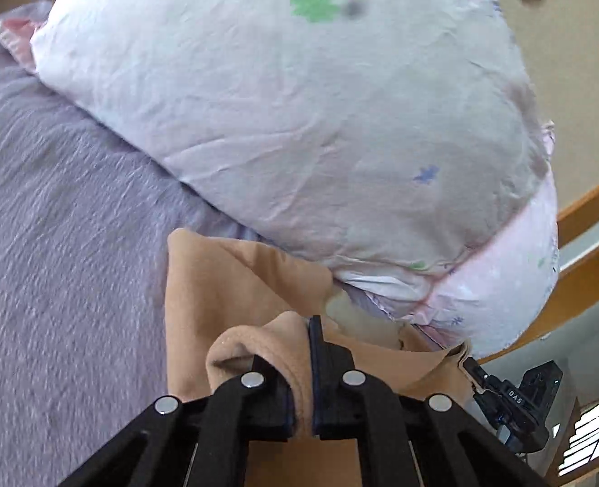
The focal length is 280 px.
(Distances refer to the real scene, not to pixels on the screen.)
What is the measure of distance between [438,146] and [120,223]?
20.3 centimetres

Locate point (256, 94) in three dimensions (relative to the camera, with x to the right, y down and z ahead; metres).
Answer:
(-0.022, -0.076, 0.127)

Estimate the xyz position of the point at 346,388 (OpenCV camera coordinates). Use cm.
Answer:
(1.4, 4.3, 7.3)

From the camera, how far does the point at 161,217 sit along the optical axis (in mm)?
156

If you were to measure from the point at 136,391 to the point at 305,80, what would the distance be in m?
0.172

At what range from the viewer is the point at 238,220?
200 mm

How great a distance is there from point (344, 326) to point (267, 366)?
7.17 inches

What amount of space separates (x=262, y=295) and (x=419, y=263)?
0.585 feet

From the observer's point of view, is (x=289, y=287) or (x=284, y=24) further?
(x=289, y=287)

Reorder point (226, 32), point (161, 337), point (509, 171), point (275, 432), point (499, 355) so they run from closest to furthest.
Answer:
point (275, 432) < point (226, 32) < point (161, 337) < point (509, 171) < point (499, 355)

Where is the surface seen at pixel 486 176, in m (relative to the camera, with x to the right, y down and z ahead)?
(0.162, -0.060, 0.198)

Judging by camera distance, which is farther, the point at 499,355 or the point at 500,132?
the point at 499,355

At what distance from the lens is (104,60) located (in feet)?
0.341

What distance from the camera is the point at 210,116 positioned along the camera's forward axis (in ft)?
0.438

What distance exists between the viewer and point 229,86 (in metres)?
0.122

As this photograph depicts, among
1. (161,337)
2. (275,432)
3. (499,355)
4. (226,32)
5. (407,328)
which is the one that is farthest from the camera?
(499,355)

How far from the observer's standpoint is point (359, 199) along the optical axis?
0.604 feet

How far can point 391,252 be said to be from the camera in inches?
9.29

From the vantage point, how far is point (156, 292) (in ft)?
0.440

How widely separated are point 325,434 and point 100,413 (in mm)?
98

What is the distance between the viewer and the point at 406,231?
8.66 inches

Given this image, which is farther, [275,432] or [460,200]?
[460,200]

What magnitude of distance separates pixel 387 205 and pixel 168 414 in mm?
182
